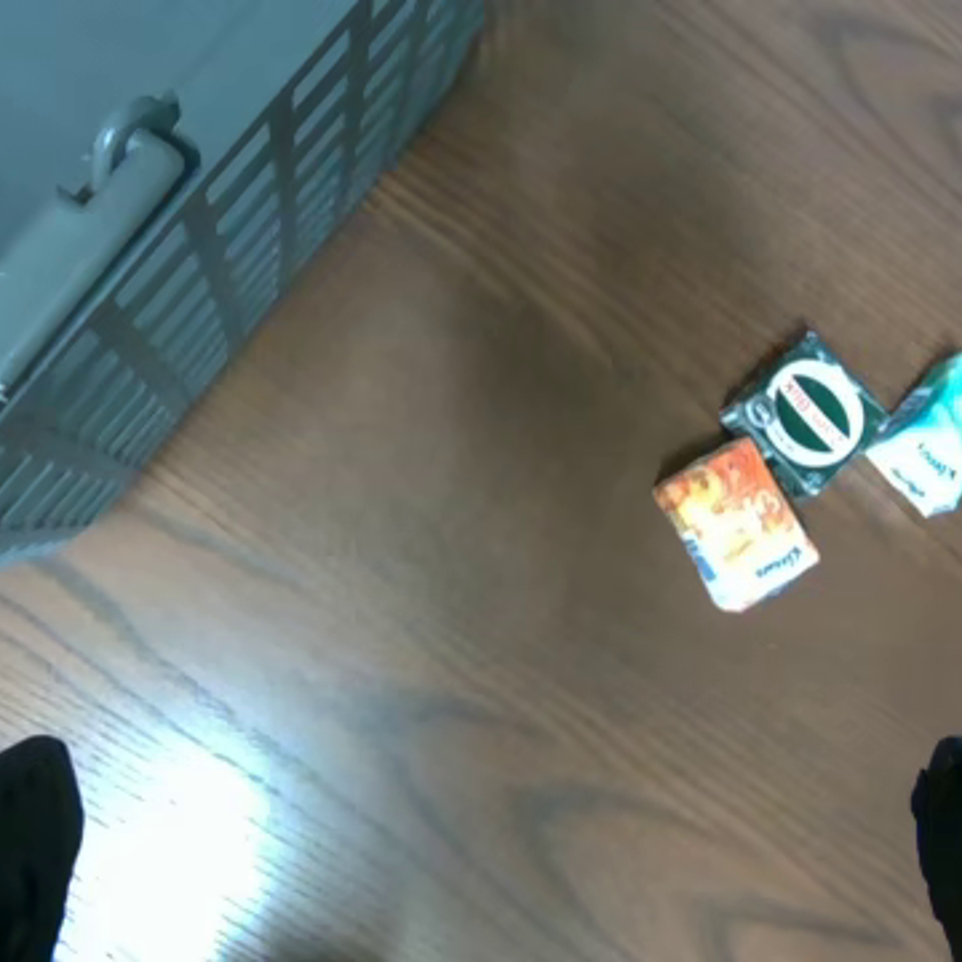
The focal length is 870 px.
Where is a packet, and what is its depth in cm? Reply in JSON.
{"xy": [808, 412], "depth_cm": 44.9}
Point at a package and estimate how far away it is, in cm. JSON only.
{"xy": [725, 503], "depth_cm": 42.8}
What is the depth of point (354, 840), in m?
0.414
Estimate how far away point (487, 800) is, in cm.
42.6
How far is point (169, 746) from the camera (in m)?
0.405
